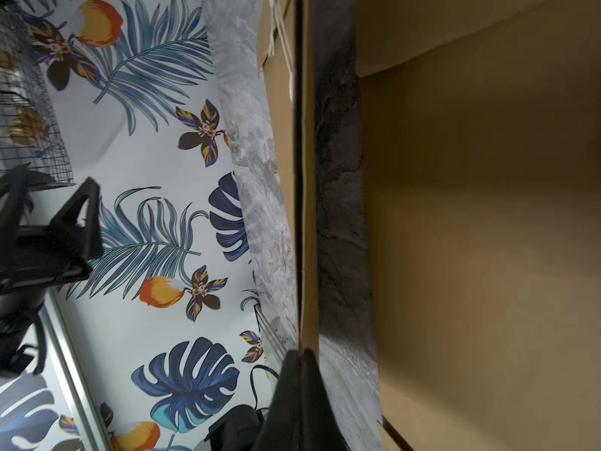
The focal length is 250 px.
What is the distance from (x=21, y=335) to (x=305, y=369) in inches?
14.25

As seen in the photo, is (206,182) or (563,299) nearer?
(563,299)

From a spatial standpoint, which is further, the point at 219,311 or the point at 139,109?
the point at 219,311

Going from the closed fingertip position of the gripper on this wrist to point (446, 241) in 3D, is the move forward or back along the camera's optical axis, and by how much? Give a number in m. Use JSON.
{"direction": "forward", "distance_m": 0.035}

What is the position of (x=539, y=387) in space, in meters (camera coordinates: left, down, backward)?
(-0.101, 0.064, -0.107)

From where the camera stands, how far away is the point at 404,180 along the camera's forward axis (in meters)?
0.15

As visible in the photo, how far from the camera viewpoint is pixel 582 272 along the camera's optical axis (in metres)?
0.09

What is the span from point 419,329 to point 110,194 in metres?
0.60

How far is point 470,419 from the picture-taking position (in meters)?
0.14

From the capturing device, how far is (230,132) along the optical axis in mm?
512

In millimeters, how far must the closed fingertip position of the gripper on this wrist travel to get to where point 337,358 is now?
218

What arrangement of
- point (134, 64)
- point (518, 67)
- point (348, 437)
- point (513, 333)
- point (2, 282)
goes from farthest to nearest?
point (134, 64) > point (348, 437) > point (2, 282) > point (513, 333) > point (518, 67)

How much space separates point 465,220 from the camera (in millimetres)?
120

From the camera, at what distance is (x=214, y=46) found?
472 mm

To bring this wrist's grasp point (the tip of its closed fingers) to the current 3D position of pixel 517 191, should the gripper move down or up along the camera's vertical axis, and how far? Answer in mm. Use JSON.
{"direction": "up", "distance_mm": 62}

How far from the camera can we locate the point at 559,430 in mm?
104

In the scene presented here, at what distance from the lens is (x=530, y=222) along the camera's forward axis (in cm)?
9.7

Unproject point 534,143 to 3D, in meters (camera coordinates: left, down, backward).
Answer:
(-0.085, -0.028, -0.091)

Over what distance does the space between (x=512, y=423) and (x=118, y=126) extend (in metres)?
0.67

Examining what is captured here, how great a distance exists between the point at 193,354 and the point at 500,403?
651mm

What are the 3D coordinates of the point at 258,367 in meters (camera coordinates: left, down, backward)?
(0.116, 0.365, -0.705)

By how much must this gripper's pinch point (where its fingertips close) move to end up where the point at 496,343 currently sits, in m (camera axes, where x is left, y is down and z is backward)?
(-0.092, 0.003, -0.023)

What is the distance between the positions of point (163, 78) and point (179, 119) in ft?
0.26

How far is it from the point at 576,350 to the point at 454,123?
95 mm

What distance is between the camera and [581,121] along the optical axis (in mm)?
79

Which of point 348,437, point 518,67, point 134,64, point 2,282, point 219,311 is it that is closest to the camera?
point 518,67

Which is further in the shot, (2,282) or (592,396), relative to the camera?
(2,282)
